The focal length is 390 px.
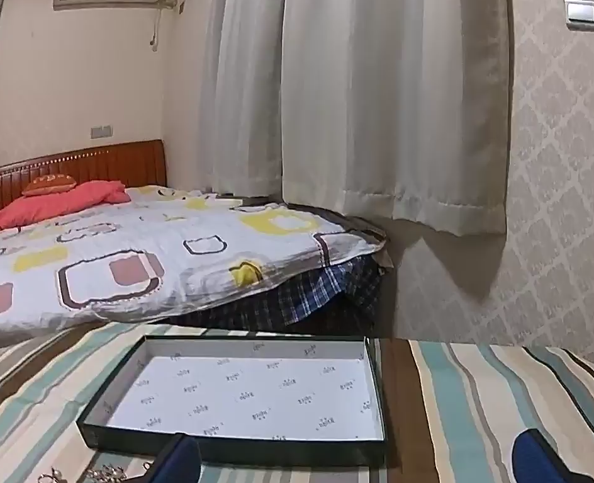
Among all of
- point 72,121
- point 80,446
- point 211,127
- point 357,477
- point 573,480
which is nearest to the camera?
point 573,480

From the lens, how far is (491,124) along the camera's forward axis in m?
0.800

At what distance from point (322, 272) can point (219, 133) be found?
37.61 inches

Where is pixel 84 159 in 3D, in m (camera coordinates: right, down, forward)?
(-1.488, -0.647, 2.390)

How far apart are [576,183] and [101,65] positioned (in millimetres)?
2877

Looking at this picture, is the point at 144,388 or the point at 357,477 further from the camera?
the point at 144,388

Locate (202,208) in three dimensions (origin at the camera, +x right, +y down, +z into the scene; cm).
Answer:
(-39.6, -15.0, 159.4)

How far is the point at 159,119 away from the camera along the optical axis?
2.741 meters

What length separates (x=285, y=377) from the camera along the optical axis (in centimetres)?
47.3

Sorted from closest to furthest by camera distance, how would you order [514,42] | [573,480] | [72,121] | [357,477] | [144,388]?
[573,480] → [357,477] → [144,388] → [514,42] → [72,121]

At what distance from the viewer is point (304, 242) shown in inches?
41.63

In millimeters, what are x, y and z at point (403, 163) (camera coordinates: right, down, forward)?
(283, -223, 1025)

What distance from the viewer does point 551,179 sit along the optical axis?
0.743 meters

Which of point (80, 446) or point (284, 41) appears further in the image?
point (284, 41)

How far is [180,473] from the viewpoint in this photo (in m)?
0.087

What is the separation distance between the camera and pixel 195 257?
95.5cm

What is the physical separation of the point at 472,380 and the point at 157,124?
2858 mm

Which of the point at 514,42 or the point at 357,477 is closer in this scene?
the point at 357,477

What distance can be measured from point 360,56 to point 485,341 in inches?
34.35

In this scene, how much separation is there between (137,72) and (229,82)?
4.717 ft

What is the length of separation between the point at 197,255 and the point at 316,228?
383mm

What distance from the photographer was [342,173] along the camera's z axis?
3.700ft

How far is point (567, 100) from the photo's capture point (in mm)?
682
